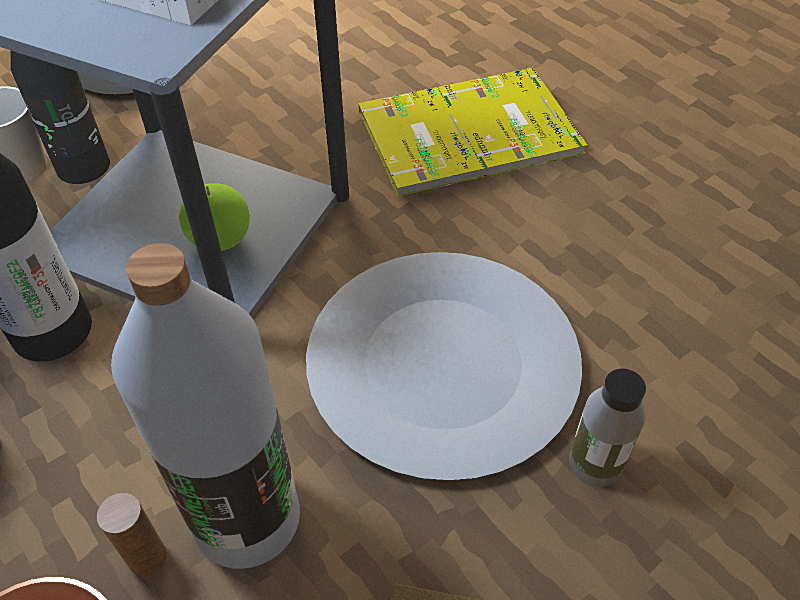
Of the pair the cylinder located at (132, 533) and the bottle located at (206, 410), the one farther out is the cylinder.
The plate located at (444, 366) has a depth from the camera of 75.5 centimeters.
In this image, the depth of the cup located at (20, 135) is roughly 87.0 centimeters.
The distance from the bottle located at (206, 410) to the plate located at (444, 366) is 32.8 centimeters.
Between the cup located at (20, 135) and pixel (236, 194), the distance is 25.8 centimeters.
